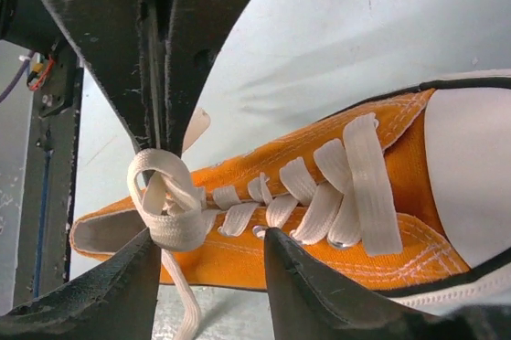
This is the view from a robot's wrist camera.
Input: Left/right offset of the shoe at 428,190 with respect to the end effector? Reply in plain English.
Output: The left-right offset of the shoe at 428,190 with respect to the end effector is 75 millimeters right.
